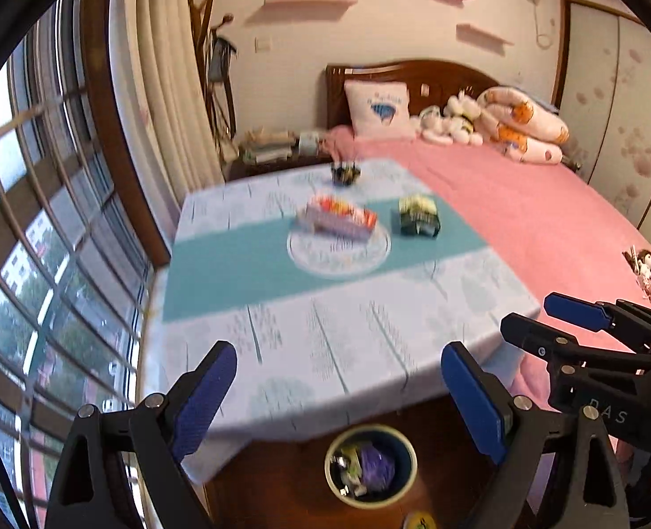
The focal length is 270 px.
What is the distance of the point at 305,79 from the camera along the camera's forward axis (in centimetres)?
133.3

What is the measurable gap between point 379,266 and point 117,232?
0.84m

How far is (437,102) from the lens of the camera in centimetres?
147.8

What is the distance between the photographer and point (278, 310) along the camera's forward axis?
1.384ft

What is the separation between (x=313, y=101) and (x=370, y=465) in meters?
1.78

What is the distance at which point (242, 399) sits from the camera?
12.49 inches

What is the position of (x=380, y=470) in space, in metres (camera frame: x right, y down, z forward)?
(0.157, 0.610, 0.631)

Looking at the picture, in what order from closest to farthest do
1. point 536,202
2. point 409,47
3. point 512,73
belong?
point 536,202 → point 409,47 → point 512,73

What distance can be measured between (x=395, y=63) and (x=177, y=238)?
5.206ft

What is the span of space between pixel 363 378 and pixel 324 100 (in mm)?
1604

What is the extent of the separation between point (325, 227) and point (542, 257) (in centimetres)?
73.8

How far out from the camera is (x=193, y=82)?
0.75 meters

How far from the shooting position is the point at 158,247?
35.60 inches

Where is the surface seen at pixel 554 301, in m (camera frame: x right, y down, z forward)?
(0.172, 0.027, 0.151)

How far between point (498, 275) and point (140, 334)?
1025mm

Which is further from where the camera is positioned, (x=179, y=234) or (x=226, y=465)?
(x=226, y=465)

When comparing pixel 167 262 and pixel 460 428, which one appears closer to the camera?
pixel 460 428

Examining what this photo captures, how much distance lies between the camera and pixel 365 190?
0.68 meters

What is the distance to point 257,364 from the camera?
1.166 ft

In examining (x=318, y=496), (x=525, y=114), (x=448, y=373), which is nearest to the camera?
(x=448, y=373)

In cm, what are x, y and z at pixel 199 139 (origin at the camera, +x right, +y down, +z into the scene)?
(-48.1, -47.4, 87.8)

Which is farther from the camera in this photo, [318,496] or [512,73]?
[512,73]

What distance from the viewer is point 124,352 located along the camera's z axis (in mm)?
627
